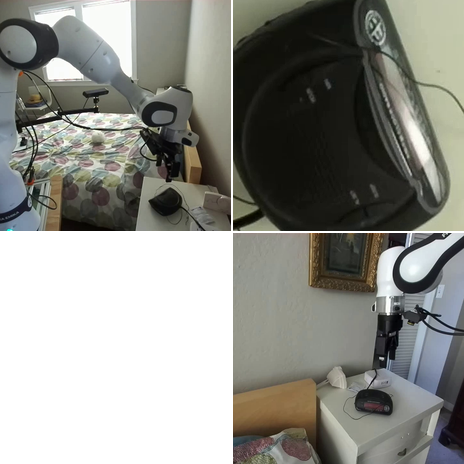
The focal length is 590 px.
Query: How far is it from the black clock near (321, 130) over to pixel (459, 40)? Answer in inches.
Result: 4.1 inches
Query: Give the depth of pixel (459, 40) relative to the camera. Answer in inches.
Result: 13.5 inches
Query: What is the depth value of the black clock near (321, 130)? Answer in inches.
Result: 11.5 inches
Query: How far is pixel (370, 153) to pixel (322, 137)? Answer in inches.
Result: 1.0 inches
